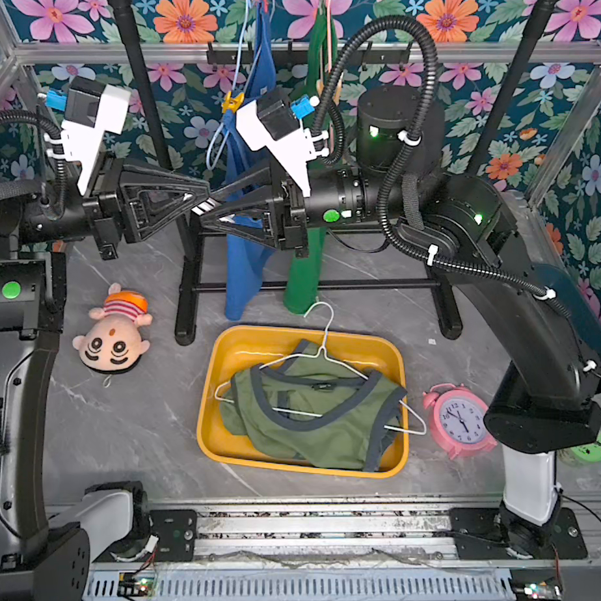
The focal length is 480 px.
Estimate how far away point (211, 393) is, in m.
0.88
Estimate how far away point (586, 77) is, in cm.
101.3
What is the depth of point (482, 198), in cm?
41.6
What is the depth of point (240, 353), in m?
0.94
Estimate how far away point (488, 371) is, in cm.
93.2
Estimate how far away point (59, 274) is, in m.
0.45
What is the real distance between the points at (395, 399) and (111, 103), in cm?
66.8
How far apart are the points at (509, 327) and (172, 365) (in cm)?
68.4
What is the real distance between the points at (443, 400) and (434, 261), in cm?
55.4
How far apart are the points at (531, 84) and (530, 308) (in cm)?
78.2
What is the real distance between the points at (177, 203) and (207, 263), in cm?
65.4
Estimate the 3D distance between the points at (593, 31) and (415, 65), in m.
0.34
